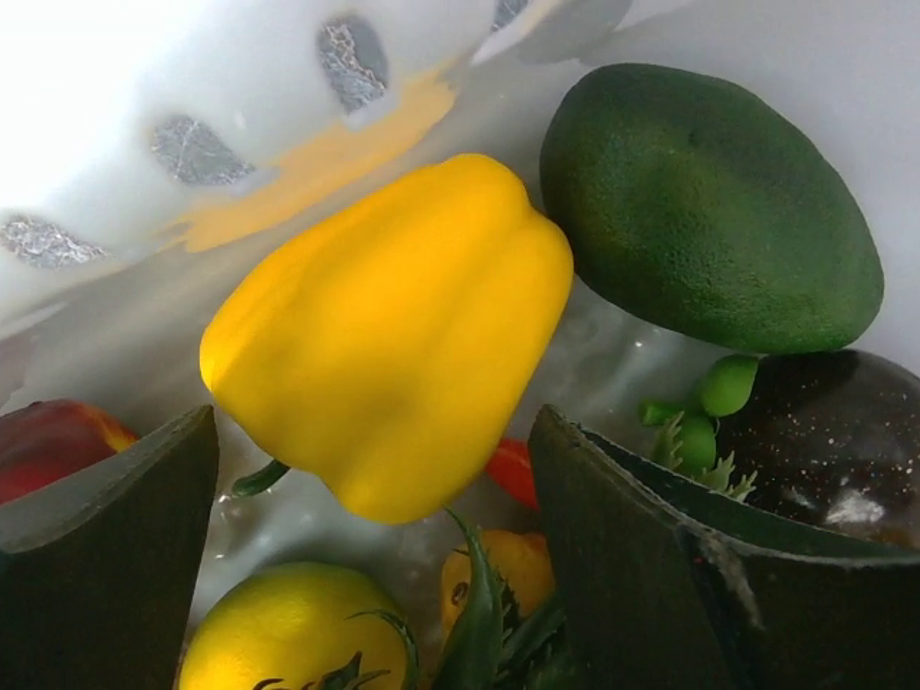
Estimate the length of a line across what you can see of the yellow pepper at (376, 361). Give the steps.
Physical size ≈ 8.3 cm
Endpoints: (278, 460), (532, 206)
Apparent size = √((532 - 278)² + (460 - 206)²) = 359 px
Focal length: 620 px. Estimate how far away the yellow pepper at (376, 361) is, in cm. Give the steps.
Distance from the camera = focal length × physical size / apparent size = 620 × 8.3 / 359 = 14.3 cm
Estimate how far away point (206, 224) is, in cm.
18.3
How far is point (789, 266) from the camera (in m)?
0.136
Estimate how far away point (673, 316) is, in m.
0.148
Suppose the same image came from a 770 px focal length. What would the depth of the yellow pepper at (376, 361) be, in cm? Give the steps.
Distance from the camera = focal length × physical size / apparent size = 770 × 8.3 / 359 = 17.8 cm
